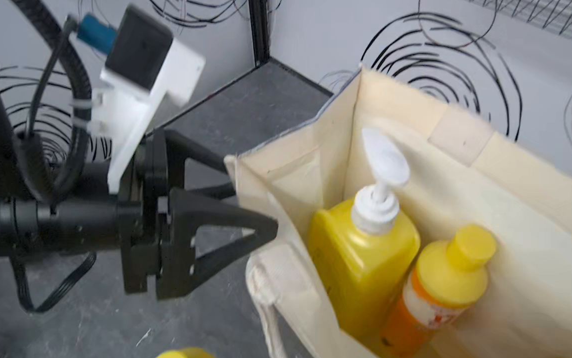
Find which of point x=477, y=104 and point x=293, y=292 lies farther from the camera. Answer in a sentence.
Point x=477, y=104 is more distant.
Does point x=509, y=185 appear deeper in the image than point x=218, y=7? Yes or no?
No
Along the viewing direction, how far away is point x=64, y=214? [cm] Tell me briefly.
Estimated at 19.4cm.
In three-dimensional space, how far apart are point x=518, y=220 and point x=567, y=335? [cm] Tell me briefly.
Roughly 8.9cm in a straight line.
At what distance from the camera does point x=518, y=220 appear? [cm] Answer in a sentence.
It's 25.5cm away.
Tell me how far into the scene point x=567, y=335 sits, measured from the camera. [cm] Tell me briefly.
Maybe 25.1cm.
